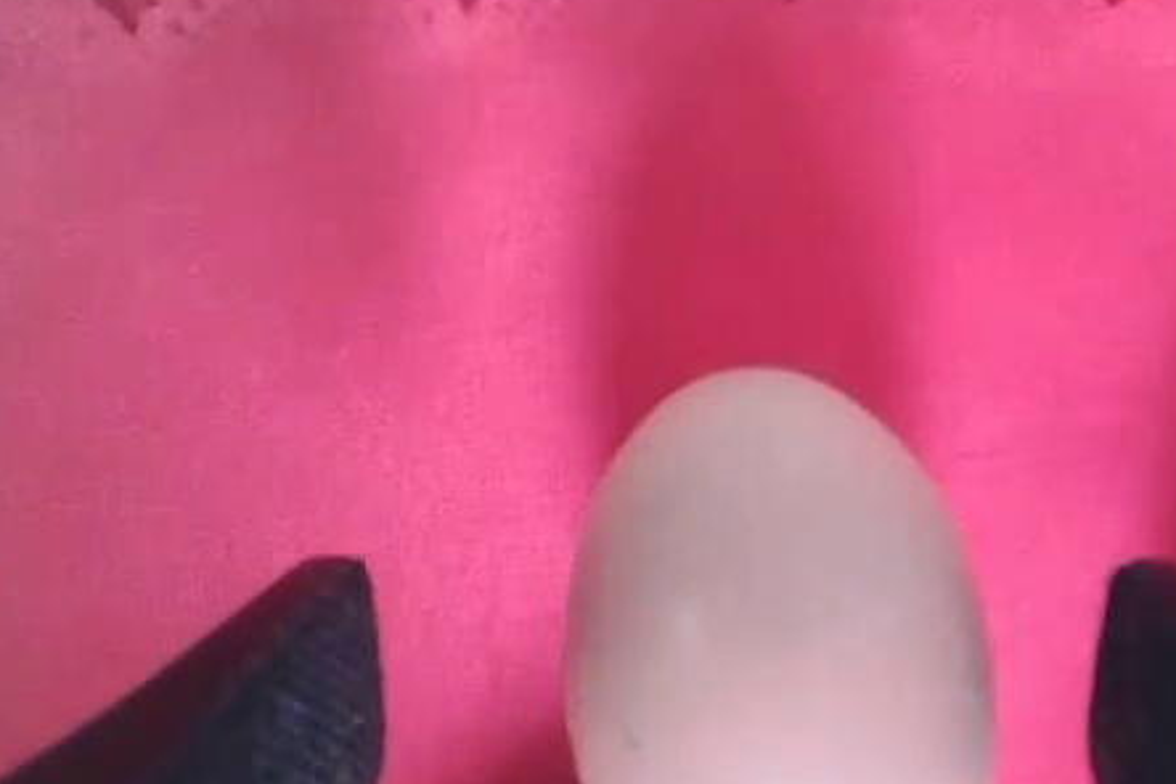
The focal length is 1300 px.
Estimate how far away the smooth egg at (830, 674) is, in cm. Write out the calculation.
Actual size ≈ 3.8 cm
Edges: (568, 674), (989, 674)
Size in pixels = 989 - 568 = 421 px
Depth = focal length * actual size / size in pixels = 1300 * 3.8 / 421 = 11.7 cm
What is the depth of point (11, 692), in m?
0.144
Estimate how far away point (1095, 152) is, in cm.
15.0
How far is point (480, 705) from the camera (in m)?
0.146
